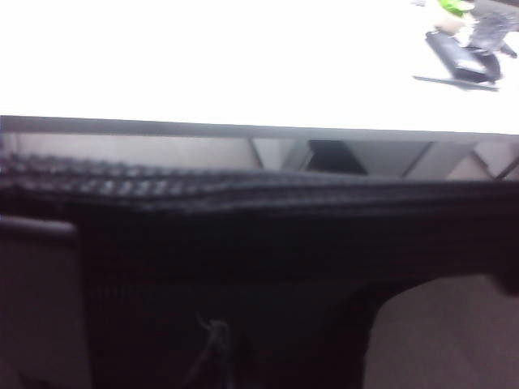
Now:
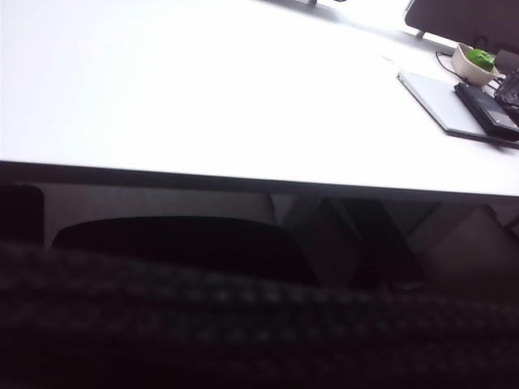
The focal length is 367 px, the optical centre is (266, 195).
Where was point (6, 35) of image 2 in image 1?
out of view
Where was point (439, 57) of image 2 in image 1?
[413, 8]
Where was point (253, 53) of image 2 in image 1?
out of view
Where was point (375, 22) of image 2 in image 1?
out of view
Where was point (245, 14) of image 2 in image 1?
out of view
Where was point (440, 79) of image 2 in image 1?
[411, 29]
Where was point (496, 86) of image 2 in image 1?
[470, 32]
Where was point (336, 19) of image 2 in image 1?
out of view
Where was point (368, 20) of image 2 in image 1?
out of view
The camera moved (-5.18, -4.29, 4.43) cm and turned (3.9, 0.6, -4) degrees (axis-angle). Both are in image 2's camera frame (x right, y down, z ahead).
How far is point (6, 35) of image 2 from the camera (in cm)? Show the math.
In image 1: out of view, so can't triangulate
Depth by eye ≈ 44.4 cm
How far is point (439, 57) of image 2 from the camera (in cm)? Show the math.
In image 1: (413, 8)
Lens distortion: small
Without the rotation = (413, 8) rotated by (-3.9, -0.6, 4) degrees = (416, 49)
Shift in x = 416 - 439 = -23 px
Pixels from centre = 416 - 266 = 150 px
Depth = (focal length × move right - pixels from centre × move ahead) / shift = (367 × (-5.18) - 150 × 4.43) / (-23) = (-1901.06 - 664.5) / (-23) = -2565.56 / (-23) = 111.5 cm
